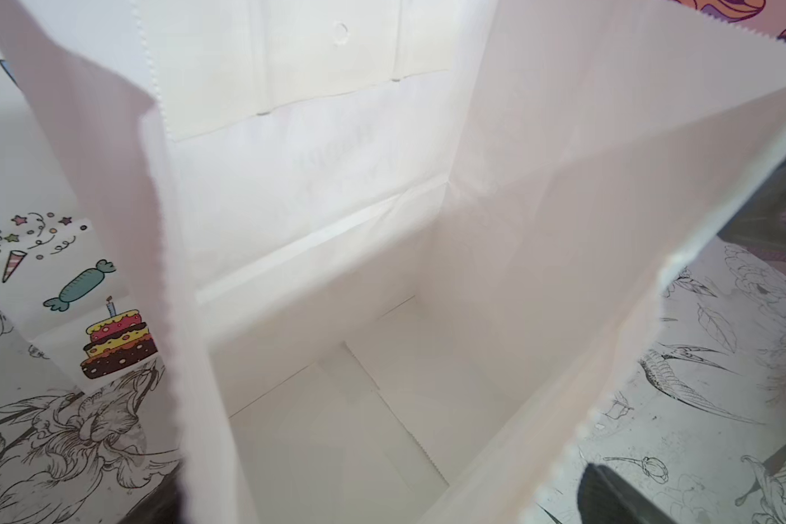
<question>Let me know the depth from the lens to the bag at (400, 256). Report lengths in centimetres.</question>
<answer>29.9 centimeters</answer>
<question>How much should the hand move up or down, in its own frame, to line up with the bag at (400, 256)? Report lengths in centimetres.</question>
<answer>down 3.7 centimeters</answer>
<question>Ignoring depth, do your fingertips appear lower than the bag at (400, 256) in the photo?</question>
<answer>yes</answer>
